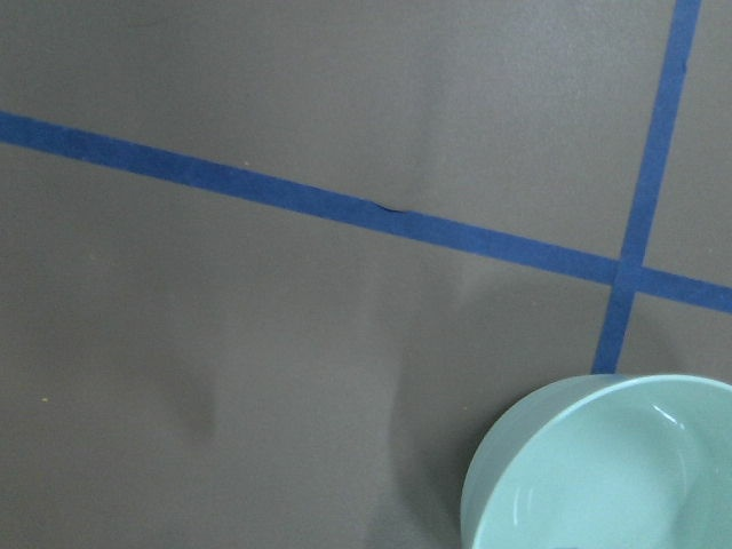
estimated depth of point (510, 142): 19.1 centimetres
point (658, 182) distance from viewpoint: 19.8 centimetres
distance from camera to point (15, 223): 17.4 centimetres
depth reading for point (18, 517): 18.1 centimetres
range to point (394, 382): 19.2 centimetres
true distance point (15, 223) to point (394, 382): 13.9 centimetres
